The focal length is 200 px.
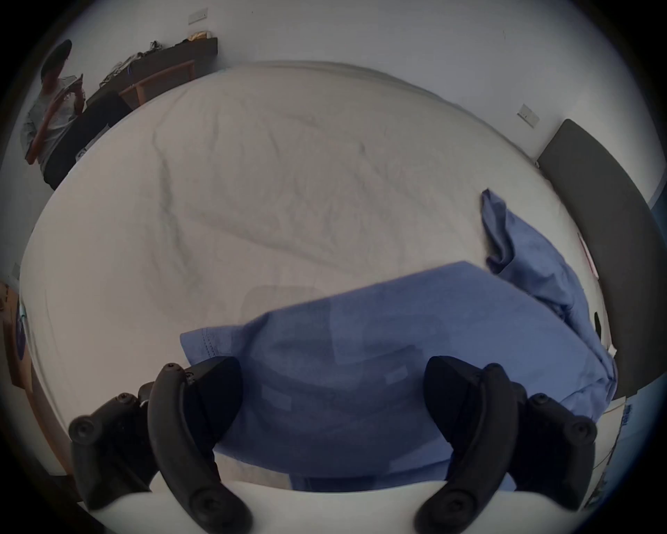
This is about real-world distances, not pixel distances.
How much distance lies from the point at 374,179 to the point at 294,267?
0.11 meters

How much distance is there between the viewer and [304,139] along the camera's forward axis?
18.4 cm

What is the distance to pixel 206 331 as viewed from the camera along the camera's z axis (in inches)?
3.51

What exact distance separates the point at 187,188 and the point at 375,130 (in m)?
0.24

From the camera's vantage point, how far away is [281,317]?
3.86 inches

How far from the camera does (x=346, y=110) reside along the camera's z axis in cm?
25.5

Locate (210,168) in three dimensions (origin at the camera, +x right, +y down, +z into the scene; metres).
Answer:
(-0.113, -0.091, 0.143)

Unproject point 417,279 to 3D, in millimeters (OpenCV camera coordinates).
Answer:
(56, 8, 126)

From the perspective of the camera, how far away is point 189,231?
0.368ft

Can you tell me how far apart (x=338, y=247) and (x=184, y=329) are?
10.4 cm

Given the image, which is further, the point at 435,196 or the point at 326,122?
the point at 326,122

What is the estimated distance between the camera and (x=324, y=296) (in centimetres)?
10.8

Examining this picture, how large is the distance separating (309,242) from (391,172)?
0.395ft

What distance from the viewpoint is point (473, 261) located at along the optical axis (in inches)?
5.64

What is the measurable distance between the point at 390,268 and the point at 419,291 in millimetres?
30

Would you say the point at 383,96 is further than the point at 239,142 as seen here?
Yes

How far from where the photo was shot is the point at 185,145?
0.16 m

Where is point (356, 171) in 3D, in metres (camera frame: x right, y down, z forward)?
(0.020, -0.088, 0.167)

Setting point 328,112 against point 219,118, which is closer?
point 219,118

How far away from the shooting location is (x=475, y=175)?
0.23 m

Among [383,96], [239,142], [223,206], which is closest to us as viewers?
[223,206]

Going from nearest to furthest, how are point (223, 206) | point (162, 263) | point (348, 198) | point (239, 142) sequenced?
1. point (162, 263)
2. point (223, 206)
3. point (348, 198)
4. point (239, 142)

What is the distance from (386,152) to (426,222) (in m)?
0.11
